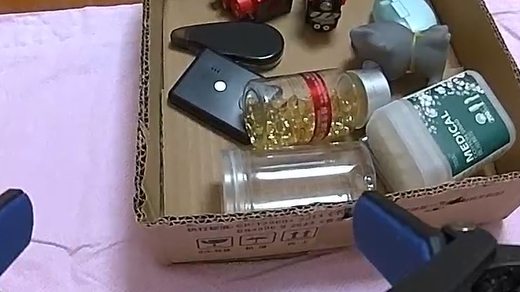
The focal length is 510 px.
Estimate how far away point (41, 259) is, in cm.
31.4
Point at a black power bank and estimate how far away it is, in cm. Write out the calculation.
Location: (204, 93)
Edges: (204, 125), (239, 65)
Apparent span = sqrt((239 - 204)**2 + (125 - 65)**2) = 69 px
True span ~ 5.1 cm
Depth = focal length * true span / apparent span = 510 * 5.1 / 69 = 37.7 cm
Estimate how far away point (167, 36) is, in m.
0.41
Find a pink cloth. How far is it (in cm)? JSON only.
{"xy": [20, 107], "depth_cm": 39.2}
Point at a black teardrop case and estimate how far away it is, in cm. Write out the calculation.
Location: (229, 41)
Edges: (183, 26), (283, 53)
Apparent span = sqrt((283 - 183)**2 + (53 - 26)**2) = 104 px
True span ~ 8.0 cm
Depth = focal length * true span / apparent span = 510 * 8.0 / 104 = 39.2 cm
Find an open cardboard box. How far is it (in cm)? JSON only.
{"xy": [253, 236], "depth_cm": 26.9}
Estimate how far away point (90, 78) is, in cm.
40.6
